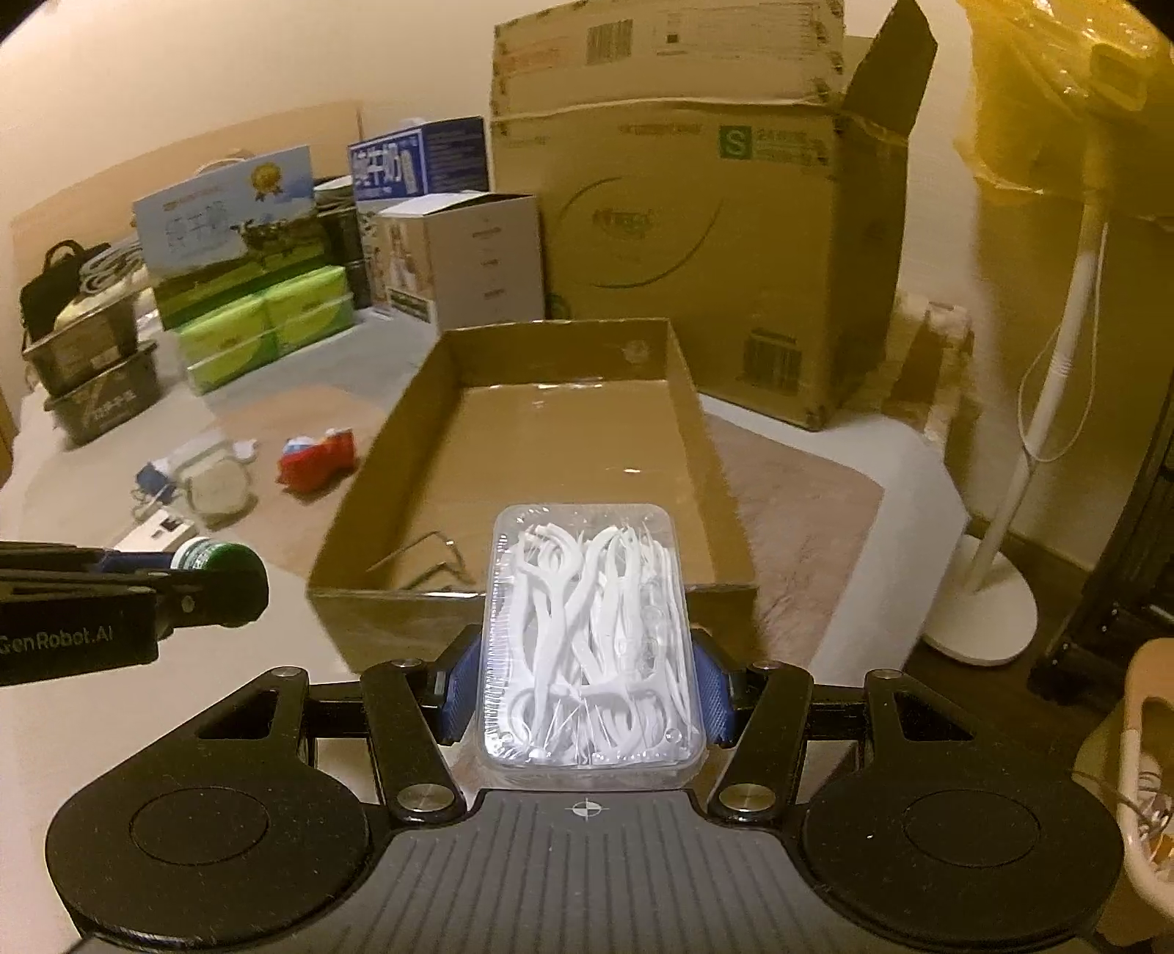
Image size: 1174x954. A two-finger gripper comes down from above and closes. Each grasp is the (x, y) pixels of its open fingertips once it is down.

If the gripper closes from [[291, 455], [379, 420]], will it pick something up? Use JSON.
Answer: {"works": false, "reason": "misses"}

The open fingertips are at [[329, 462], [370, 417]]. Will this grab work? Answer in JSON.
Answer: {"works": false, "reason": "finger_hits_object"}

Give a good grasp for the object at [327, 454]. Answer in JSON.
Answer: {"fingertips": [[273, 492], [366, 450]]}

